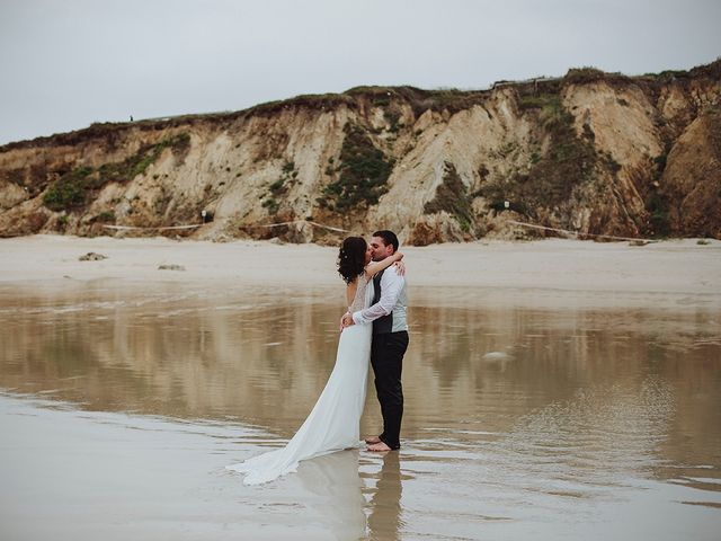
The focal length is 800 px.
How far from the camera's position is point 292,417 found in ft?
22.4

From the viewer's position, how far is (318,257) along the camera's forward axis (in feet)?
86.3

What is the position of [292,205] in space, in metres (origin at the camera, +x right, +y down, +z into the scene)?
(-2.94, -2.79, 34.28)

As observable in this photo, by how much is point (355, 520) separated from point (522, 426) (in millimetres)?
2498

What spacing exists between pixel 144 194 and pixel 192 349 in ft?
100

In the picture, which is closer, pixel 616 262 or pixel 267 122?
pixel 616 262

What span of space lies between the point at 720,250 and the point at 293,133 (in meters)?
21.3

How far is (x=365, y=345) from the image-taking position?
5.97 metres

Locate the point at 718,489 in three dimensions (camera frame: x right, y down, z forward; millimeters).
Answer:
(2107, 1291, 4684)

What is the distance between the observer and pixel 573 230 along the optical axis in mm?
31062

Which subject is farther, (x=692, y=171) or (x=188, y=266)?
(x=692, y=171)

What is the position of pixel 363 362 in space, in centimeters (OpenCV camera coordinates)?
(2, 69, 595)

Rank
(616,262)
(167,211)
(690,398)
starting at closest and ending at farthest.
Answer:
(690,398)
(616,262)
(167,211)

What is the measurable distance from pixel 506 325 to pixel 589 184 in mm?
20914

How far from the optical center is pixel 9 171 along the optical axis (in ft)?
146

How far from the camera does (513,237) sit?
1216 inches

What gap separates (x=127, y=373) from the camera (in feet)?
28.7

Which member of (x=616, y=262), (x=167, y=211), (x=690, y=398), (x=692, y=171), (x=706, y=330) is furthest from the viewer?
(x=167, y=211)

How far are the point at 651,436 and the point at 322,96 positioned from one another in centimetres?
3412

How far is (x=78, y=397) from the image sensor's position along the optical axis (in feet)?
24.7

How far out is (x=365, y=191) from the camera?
3438cm

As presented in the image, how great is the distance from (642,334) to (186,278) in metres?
13.5

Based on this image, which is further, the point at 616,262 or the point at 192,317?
the point at 616,262
